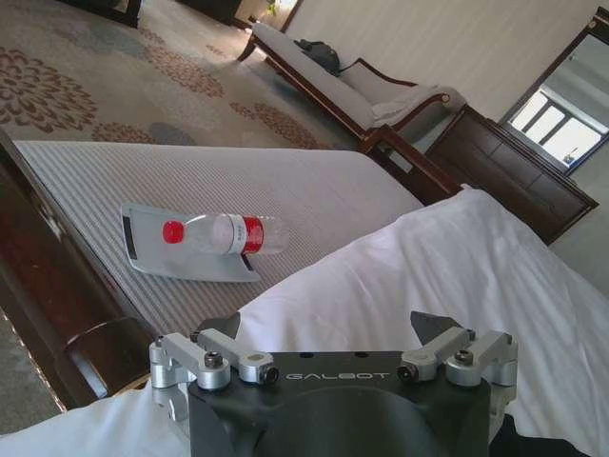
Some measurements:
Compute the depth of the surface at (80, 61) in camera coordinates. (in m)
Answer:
Around 1.80m.
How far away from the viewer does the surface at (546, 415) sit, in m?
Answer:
The camera is 0.45m from the surface at (546, 415).
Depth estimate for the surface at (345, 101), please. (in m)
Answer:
Close to 3.14m.
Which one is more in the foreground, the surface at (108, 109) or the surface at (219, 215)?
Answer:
Looks like the surface at (219, 215).
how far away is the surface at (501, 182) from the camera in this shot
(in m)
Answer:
Looks like 2.84m.
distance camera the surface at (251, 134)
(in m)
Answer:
Depth: 2.32m.
